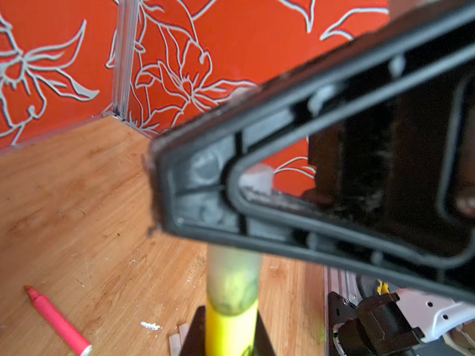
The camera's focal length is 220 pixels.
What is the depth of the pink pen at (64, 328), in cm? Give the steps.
Physical size ≈ 12.6 cm
Edges: (25, 286), (88, 354)
Size in the image = √((88 − 25)² + (354 − 286)²) = 93 px
Depth = focal length × physical size ÷ size in the image = 220 × 12.6 ÷ 93 = 29.8 cm
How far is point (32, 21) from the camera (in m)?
0.405
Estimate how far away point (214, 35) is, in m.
0.534
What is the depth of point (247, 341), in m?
0.063
